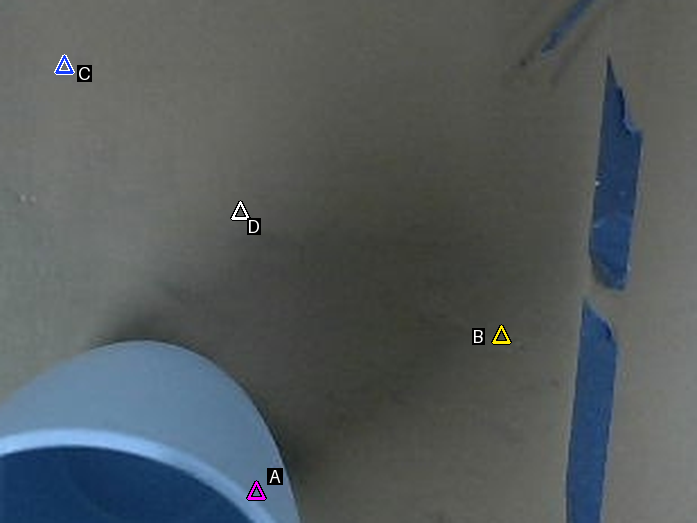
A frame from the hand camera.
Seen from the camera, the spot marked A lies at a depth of 16.7 centimetres.
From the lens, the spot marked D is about 25.4 centimetres away.
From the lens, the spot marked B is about 26.4 centimetres away.
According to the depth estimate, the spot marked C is 24.5 centimetres from the camera.
